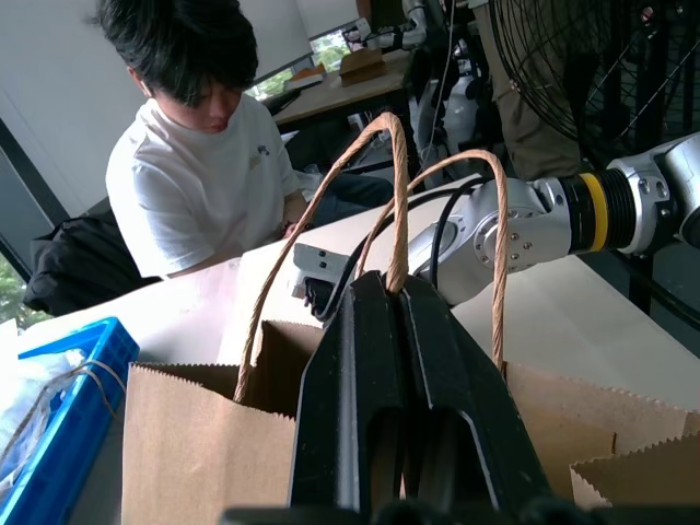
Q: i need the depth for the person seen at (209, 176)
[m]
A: 0.890 m.
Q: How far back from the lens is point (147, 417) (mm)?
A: 158 mm.
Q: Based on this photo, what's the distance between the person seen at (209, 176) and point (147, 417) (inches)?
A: 31.5 in.
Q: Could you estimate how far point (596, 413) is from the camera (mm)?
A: 159 mm.
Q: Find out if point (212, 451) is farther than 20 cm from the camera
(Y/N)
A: N.
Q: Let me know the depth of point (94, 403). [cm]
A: 41.6 cm.
